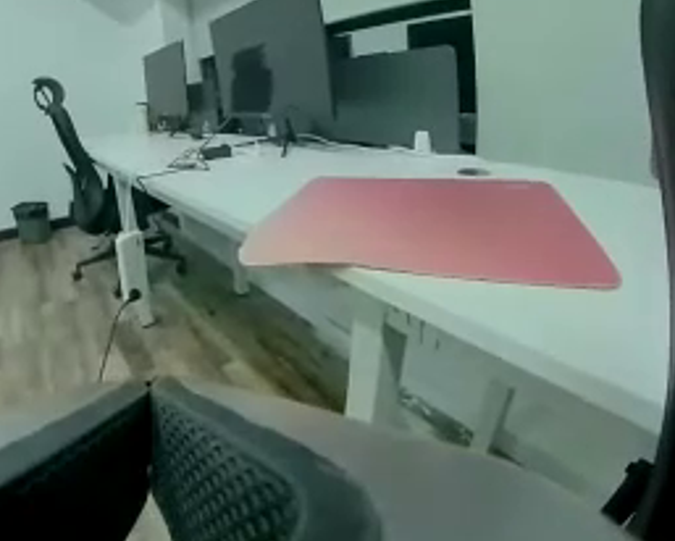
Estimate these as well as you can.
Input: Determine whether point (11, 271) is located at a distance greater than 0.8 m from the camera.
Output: Yes.
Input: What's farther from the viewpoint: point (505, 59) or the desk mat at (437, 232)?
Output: Point (505, 59).
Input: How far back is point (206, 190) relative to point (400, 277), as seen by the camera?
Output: Around 0.33 m.
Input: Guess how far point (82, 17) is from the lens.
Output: Around 2.17 m.
